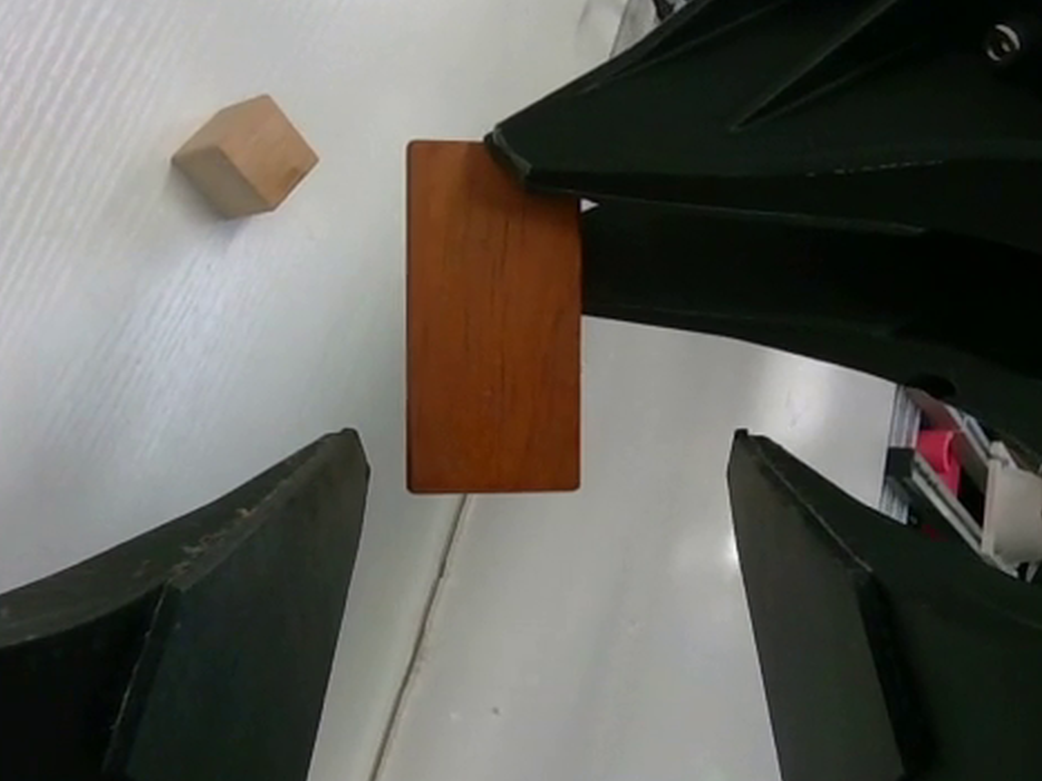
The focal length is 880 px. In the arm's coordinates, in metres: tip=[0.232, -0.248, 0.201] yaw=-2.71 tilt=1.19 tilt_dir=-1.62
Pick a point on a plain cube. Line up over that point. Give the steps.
Plain cube: at (248, 157)
Where the gripper would land: (542, 455)
Gap right in the picture ≈ 0.035 m (measured parallel to the ground, though from here the point appears left of the landing spot)
Gap up in the picture ≈ 0.097 m
Picture right, in the arm's axes = (cos(yaw), sin(yaw)) = (cos(-2.71), sin(-2.71)) = (-0.908, -0.418)
Picture up, in the arm's axes = (-sin(yaw), cos(yaw)) = (0.418, -0.908)
Move = gap right × picture right + gap up × picture up = 0.035 × (-0.908, -0.418) + 0.097 × (0.418, -0.908) = (0.009, -0.103) m
New position = tip + move = (0.232, -0.248) + (0.009, -0.103) = (0.241, -0.351) m
Distance to move = √(0.009² + (-0.103)²) = 0.103 m
Lined up already (within 0.02 m)? 0.103 ≥ 0.02, so no
